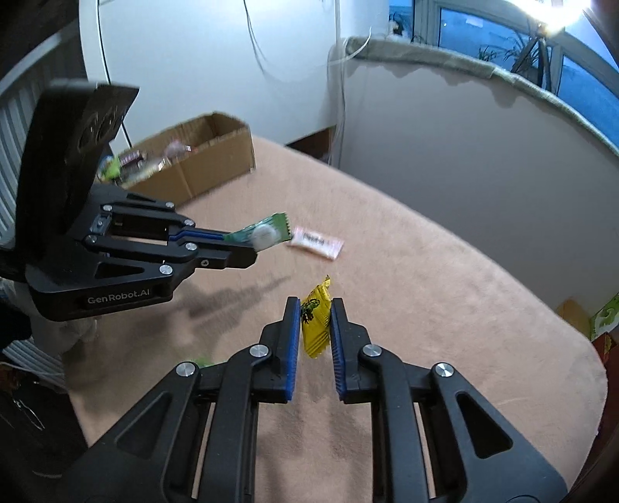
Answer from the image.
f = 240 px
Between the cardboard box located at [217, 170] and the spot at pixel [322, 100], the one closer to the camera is the cardboard box located at [217, 170].
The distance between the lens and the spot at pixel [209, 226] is 0.248 m.
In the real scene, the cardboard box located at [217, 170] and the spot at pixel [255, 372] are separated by 0.275 m, point to point.
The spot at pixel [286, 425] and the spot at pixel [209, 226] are 0.212 m apart.
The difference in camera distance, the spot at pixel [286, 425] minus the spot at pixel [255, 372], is 0.052 m.
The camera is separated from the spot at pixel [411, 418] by 0.047 m.
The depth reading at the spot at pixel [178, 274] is 0.111 m.
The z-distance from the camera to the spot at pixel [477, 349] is 0.143 m.
